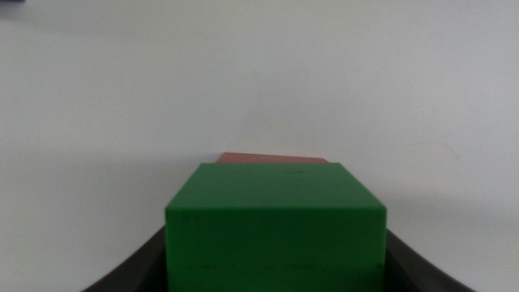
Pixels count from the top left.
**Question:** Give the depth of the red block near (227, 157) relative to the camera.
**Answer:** Roughly 16.6 centimeters

